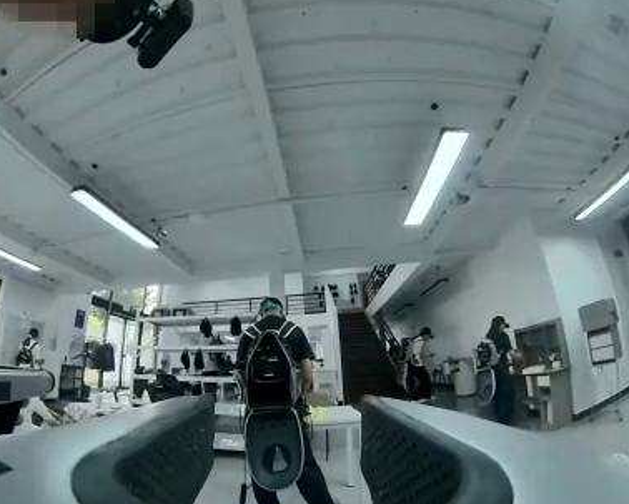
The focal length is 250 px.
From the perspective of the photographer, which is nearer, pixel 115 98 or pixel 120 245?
pixel 115 98

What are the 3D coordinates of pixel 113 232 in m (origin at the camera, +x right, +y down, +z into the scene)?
(-2.644, -0.325, 2.756)

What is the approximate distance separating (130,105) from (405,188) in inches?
104.69

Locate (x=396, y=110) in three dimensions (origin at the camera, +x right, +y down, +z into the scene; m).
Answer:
(0.654, -1.105, 1.843)

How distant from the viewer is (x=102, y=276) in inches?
146.05

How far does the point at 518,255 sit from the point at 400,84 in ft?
10.168

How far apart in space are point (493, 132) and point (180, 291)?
17.756 ft

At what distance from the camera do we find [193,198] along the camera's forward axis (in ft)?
8.240

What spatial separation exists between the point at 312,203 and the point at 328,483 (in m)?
2.868

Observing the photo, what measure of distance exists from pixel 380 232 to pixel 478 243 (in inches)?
74.40

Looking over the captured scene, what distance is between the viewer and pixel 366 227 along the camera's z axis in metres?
3.398

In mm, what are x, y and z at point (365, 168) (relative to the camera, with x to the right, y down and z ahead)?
(494, -804, 2406)

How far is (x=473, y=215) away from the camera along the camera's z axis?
10.535 feet

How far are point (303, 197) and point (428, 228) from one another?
78.83 inches

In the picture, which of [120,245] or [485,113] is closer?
[485,113]

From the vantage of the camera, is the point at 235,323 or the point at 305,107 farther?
the point at 235,323

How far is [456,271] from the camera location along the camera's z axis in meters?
4.688

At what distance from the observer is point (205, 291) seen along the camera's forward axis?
4750 mm

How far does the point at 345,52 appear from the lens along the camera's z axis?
141.6 cm

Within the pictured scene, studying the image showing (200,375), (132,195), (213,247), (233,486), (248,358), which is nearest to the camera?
(248,358)

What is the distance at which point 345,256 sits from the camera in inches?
155.75

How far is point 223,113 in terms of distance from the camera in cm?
170.9

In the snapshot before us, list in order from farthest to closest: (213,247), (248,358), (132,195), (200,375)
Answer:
(213,247)
(200,375)
(132,195)
(248,358)
